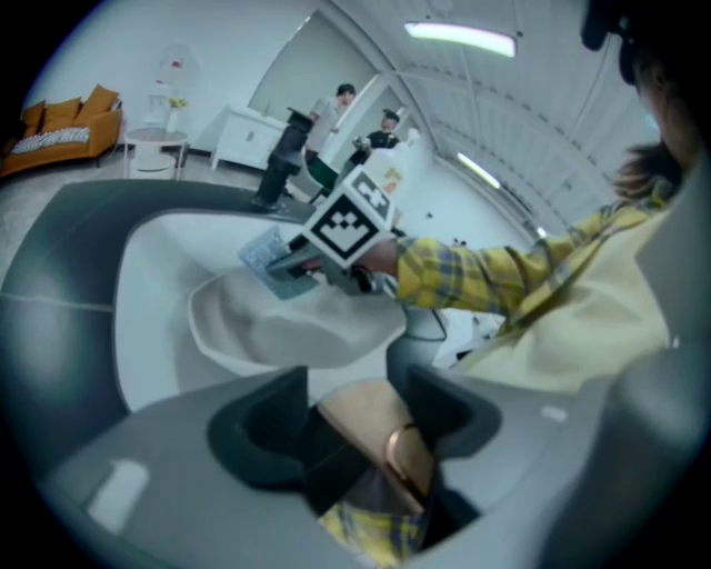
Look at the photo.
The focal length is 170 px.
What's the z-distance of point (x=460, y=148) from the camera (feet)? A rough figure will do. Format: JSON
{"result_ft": 9}

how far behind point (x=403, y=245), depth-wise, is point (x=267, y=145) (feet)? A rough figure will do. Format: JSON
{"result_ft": 5}

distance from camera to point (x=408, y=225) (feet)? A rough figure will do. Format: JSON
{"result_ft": 13}

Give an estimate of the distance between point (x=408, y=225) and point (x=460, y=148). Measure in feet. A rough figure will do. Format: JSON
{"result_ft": 7}

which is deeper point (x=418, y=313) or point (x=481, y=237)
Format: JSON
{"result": "point (x=481, y=237)"}

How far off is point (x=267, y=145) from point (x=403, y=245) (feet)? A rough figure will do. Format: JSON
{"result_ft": 8}

